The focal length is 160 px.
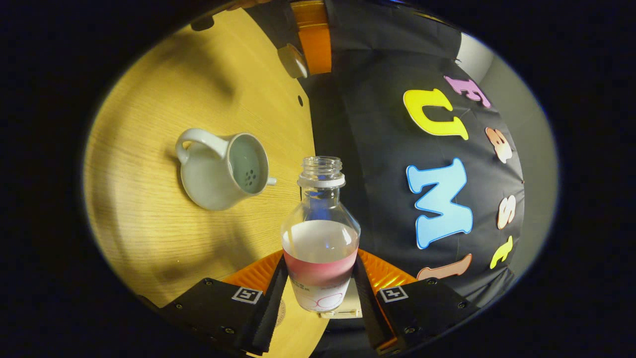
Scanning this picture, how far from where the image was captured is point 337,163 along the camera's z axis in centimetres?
10.1

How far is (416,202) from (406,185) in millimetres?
77

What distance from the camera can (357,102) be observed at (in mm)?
591

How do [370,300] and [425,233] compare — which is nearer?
[370,300]

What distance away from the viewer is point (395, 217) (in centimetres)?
48.8

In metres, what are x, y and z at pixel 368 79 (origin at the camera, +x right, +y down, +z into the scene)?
(0.239, -0.561, 0.584)

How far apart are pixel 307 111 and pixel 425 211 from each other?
0.636 metres

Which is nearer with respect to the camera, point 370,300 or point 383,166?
point 370,300

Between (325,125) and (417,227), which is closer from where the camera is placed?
(417,227)

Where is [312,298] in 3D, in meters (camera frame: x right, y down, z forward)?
(-0.005, 0.118, 0.110)

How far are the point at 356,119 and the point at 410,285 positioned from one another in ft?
2.106

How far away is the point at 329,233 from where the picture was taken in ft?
0.320

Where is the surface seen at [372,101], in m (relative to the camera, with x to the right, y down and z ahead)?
(0.233, -0.402, 0.578)

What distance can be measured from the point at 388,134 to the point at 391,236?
422mm

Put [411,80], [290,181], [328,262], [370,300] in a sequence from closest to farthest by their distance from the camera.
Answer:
[370,300], [328,262], [290,181], [411,80]

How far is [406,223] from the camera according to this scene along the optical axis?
0.473 meters

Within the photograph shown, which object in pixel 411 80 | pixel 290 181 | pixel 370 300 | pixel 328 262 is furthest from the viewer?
pixel 411 80

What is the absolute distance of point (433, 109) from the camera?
1.695 ft

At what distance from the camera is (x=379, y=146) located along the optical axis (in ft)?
1.794

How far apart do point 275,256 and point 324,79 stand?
82.5 cm

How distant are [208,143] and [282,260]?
11.1cm

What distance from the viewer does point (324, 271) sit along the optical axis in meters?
0.096

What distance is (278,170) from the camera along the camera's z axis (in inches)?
13.42
